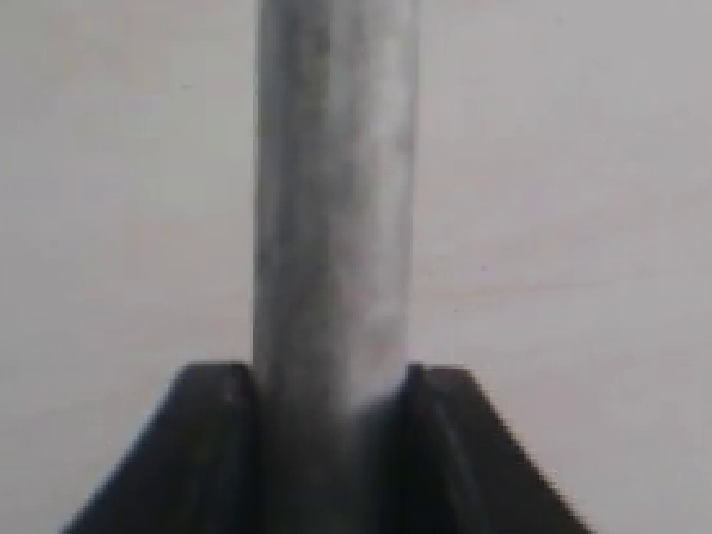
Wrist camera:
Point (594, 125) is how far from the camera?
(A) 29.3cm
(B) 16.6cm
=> A
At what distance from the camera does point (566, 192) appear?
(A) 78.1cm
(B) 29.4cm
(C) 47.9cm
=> B
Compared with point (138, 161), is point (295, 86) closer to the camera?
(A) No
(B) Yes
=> B
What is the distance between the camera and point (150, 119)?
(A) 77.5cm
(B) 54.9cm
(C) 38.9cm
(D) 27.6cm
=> D
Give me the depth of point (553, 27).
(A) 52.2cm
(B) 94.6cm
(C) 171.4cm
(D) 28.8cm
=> D
